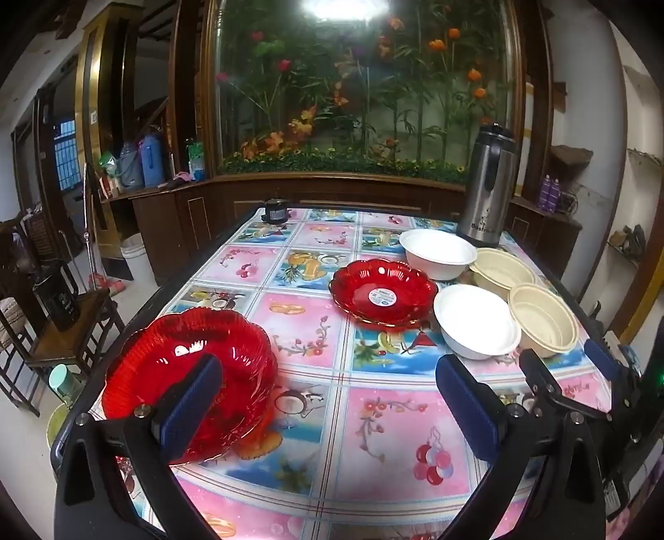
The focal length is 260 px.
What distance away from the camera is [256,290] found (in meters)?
0.396

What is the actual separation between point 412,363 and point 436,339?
55 millimetres

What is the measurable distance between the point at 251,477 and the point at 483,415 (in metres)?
0.201

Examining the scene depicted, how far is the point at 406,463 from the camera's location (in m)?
0.180

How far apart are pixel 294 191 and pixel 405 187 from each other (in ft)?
1.972

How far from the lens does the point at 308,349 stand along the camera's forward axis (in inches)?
11.79

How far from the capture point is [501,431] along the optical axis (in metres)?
0.055

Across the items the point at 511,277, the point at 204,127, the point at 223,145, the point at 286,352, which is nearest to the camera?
the point at 286,352

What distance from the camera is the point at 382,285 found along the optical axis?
40.7cm

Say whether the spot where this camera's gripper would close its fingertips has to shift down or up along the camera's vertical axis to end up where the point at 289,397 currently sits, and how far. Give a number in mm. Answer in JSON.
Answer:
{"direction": "down", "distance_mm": 85}

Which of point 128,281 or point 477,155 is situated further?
point 128,281

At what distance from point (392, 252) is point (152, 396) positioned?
0.480m

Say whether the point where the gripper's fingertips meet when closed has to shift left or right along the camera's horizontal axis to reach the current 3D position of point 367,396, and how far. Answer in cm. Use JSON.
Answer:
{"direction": "right", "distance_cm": 4.1}

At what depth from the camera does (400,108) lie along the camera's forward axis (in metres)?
1.085

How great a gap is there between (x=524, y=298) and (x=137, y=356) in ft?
1.908

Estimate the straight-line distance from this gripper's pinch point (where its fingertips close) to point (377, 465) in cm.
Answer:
14.5

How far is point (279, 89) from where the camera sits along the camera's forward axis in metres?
1.062

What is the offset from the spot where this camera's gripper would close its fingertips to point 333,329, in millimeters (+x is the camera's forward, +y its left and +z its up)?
(198, -6, -27)

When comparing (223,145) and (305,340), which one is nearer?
(305,340)

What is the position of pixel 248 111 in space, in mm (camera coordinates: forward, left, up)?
(1145, 449, 951)

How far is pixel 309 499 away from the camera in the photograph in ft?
0.503

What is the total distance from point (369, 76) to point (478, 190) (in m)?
0.978

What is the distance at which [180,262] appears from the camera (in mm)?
1466

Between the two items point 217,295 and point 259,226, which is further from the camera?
point 259,226

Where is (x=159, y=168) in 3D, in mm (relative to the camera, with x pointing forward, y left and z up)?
(1248, 1073, 716)

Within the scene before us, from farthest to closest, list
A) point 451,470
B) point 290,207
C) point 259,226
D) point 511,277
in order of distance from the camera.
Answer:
point 290,207 → point 259,226 → point 511,277 → point 451,470

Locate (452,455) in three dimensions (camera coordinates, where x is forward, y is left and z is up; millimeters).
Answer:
(179, -117, -164)
